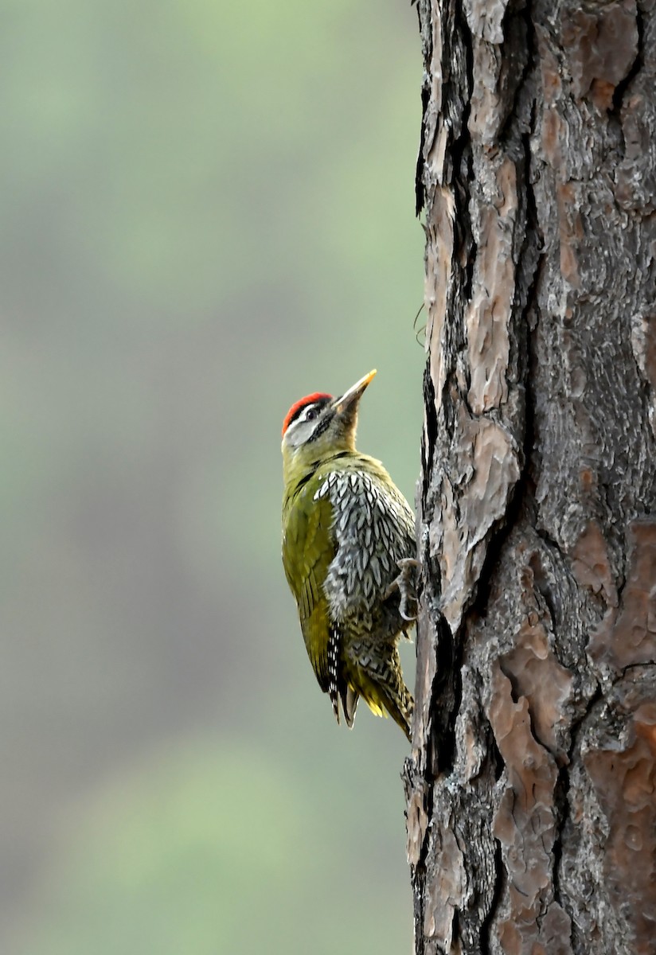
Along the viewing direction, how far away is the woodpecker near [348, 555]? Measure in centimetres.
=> 108.5 cm.
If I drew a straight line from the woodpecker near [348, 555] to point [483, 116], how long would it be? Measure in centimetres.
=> 43.0 cm.
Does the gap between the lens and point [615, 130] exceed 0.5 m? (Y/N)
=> Y.
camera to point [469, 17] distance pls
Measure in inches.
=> 28.0 in.
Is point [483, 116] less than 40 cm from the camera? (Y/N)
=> N.
